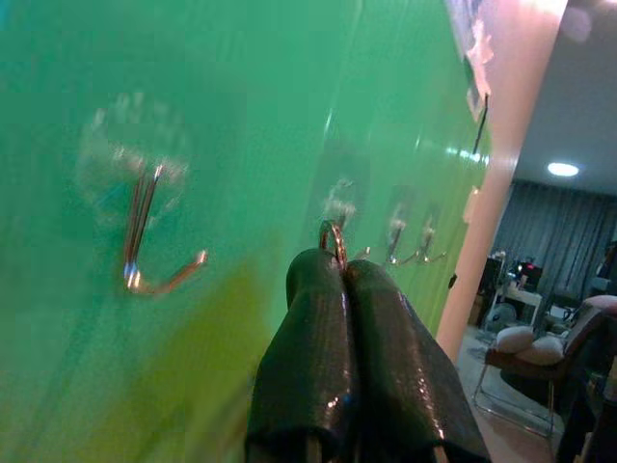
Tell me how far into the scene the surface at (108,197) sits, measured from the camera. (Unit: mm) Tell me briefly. The surface at (108,197) lies at roughly 83 mm from the camera.
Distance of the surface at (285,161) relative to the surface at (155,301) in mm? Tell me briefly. The distance from the surface at (155,301) to the surface at (285,161) is 58 mm.
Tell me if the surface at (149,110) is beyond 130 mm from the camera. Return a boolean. false
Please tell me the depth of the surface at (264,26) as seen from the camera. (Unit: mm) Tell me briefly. In this image, the depth of the surface at (264,26) is roughly 103 mm.
